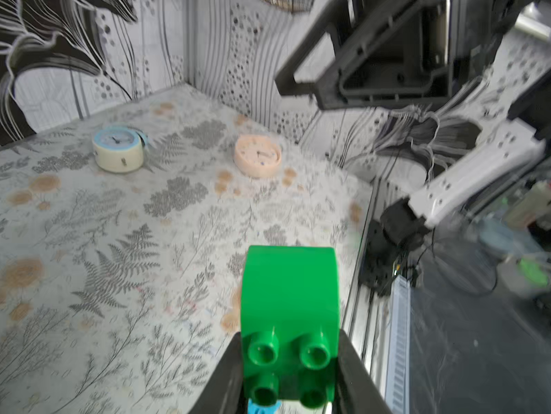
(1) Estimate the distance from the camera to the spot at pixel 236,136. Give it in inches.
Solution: 28.1
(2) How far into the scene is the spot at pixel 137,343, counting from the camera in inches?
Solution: 13.0
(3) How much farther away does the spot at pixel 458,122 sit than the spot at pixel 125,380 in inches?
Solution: 12.9
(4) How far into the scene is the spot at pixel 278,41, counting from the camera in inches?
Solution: 28.1
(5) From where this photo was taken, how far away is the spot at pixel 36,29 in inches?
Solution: 18.5
